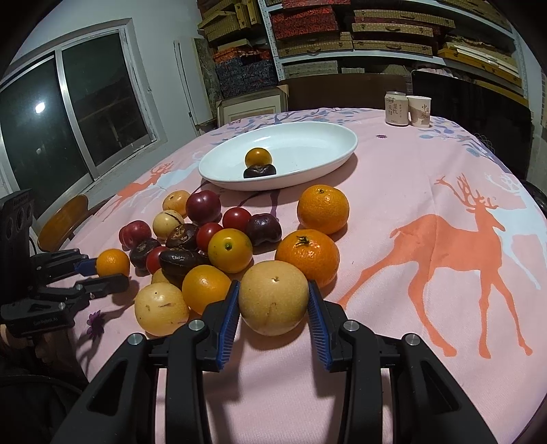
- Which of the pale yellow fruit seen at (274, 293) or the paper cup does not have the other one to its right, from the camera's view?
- The paper cup.
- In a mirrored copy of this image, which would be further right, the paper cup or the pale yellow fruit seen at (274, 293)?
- The pale yellow fruit.
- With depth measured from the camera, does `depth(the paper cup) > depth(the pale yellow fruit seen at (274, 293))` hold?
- Yes.
